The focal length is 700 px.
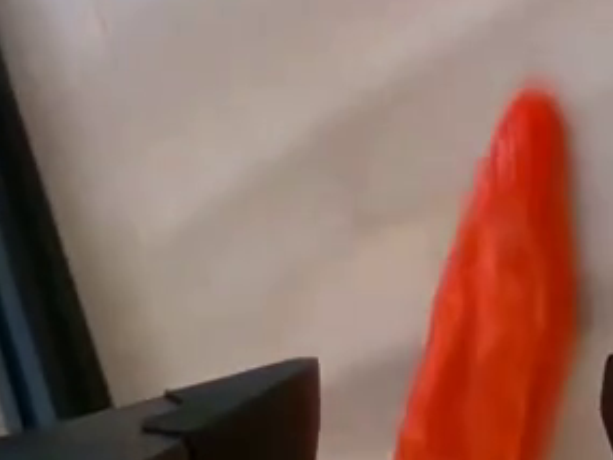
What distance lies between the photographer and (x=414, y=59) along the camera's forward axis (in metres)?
0.161

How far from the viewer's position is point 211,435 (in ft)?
0.213

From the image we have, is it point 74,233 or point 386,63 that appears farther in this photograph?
point 74,233

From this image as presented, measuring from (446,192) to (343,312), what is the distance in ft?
0.126

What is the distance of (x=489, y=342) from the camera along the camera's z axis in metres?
0.136

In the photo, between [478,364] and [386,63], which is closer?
[478,364]

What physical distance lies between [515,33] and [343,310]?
0.075 m

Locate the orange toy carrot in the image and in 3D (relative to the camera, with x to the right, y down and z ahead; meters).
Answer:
[485, 366], at (0.036, 0.028, 0.136)

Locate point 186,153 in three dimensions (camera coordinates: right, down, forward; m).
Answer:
(-0.031, -0.020, 0.193)

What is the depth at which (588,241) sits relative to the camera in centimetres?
14.0

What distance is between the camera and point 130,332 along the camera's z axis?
20.0 cm

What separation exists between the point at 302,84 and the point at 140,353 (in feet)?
0.282

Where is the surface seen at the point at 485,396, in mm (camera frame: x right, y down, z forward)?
(36, 34, 136)

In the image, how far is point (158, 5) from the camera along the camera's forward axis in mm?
199

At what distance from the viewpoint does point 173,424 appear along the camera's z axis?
0.065 metres

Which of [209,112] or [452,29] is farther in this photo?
[209,112]

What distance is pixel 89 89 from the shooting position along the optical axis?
21.0cm

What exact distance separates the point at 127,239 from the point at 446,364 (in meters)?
0.102
